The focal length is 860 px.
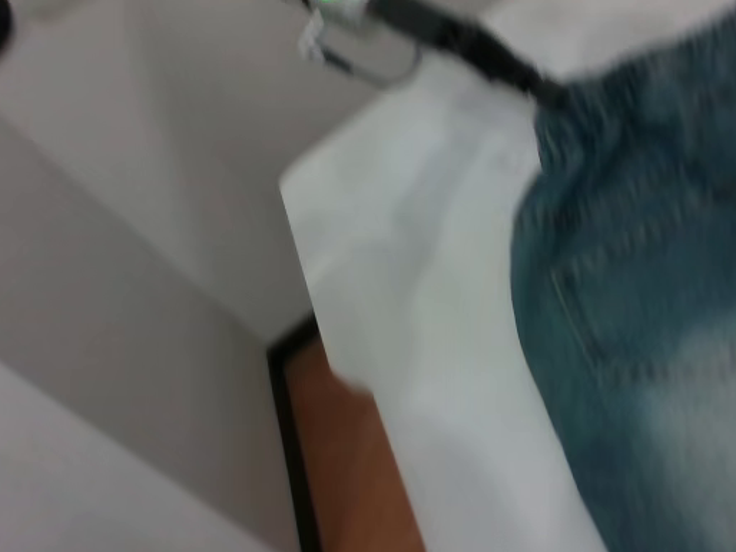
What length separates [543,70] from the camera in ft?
2.405

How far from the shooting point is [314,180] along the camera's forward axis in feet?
2.897

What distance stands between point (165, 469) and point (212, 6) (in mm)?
806

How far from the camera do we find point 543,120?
0.639m

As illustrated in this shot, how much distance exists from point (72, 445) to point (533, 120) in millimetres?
939

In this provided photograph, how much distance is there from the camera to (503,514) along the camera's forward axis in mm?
421

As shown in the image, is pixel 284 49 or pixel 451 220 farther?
pixel 284 49

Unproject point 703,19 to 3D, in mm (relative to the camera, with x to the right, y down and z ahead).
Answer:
(244, -187, 632)

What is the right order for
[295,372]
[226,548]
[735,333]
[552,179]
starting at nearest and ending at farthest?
[735,333]
[552,179]
[226,548]
[295,372]

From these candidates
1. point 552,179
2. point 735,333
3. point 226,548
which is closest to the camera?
point 735,333

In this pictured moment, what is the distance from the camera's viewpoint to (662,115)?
1.843 feet

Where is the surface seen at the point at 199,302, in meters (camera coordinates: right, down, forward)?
(-0.380, 0.060, 1.983)

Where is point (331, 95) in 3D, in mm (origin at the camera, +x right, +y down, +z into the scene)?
(-70, -349, 1693)

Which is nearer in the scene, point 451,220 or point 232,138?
point 451,220

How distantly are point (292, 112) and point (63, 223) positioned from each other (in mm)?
479

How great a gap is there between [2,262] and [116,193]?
34.2 centimetres

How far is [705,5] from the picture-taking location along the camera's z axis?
64.4 cm

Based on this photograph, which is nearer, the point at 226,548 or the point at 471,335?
the point at 471,335

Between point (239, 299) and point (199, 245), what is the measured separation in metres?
0.159

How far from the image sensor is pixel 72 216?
172.3cm

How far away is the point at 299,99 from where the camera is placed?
168.6 centimetres

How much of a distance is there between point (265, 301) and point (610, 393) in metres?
1.516

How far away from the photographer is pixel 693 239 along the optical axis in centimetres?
46.8
